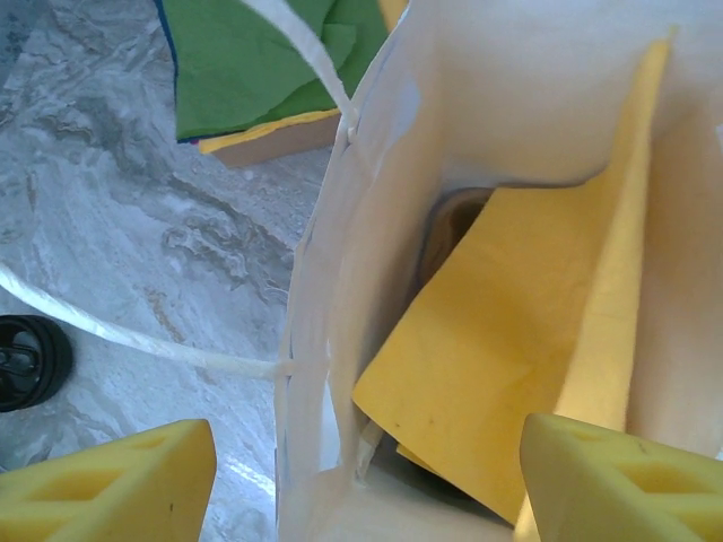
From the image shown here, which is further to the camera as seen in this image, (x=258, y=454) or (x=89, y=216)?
(x=89, y=216)

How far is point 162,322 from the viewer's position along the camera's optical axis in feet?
1.415

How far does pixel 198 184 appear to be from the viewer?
1.481 ft

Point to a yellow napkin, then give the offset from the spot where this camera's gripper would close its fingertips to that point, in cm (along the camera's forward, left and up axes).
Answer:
[531, 328], offset (15.4, -9.4, 0.4)

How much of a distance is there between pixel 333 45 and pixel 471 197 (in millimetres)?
174

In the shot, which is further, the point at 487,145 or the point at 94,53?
the point at 94,53

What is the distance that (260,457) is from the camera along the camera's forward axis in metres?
0.388

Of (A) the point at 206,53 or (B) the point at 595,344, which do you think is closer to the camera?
(B) the point at 595,344

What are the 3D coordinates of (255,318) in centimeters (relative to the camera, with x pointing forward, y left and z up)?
(41.3, 10.0, -4.4)

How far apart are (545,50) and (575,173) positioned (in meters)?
0.118

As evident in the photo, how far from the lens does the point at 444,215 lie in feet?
1.155

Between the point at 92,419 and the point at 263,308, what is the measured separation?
8.08 inches

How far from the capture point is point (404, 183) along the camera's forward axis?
227 millimetres

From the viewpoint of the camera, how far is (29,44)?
533mm

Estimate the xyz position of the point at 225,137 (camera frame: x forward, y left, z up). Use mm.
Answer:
(376, 118, 115)

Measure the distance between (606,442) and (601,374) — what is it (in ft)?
0.302

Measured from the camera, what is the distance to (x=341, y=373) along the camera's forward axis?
0.190 meters

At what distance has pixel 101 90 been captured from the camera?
0.499 meters
